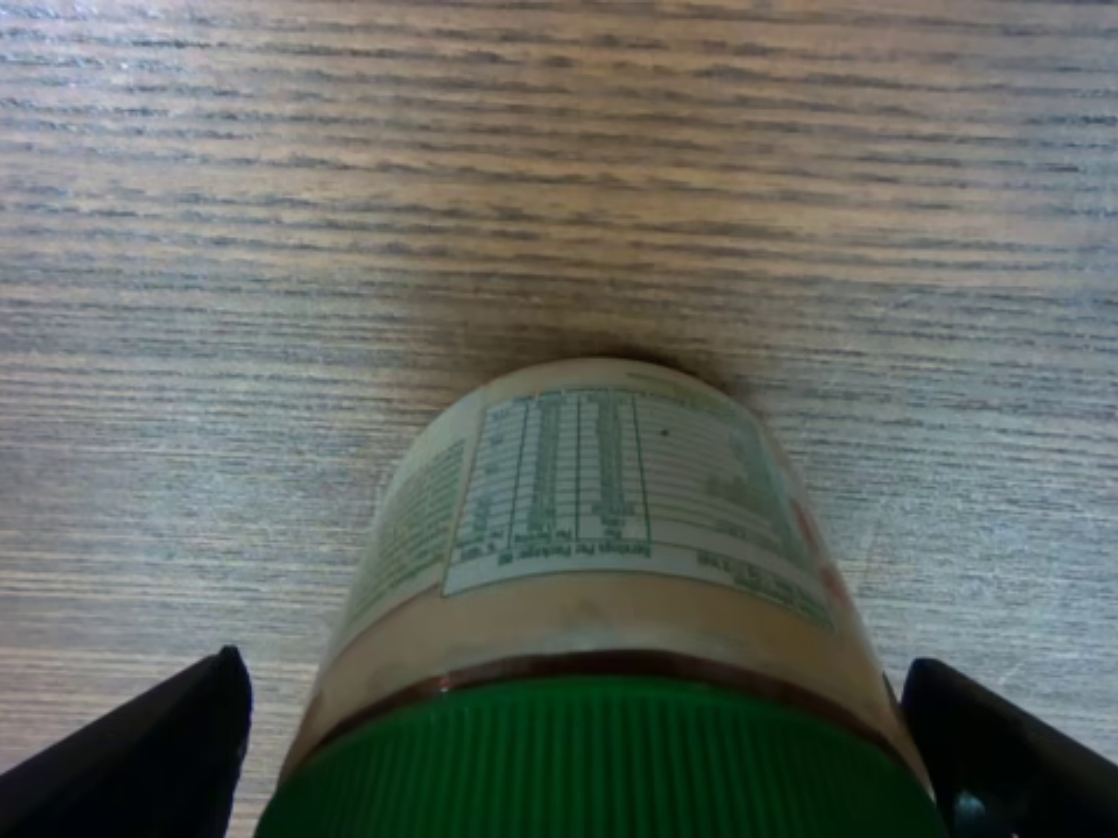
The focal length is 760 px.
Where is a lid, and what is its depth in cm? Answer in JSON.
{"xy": [583, 755], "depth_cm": 5.7}
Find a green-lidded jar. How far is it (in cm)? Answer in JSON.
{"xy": [597, 676], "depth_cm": 6.2}
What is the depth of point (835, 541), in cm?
12.9
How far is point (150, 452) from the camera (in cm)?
12.3
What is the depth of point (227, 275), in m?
0.11
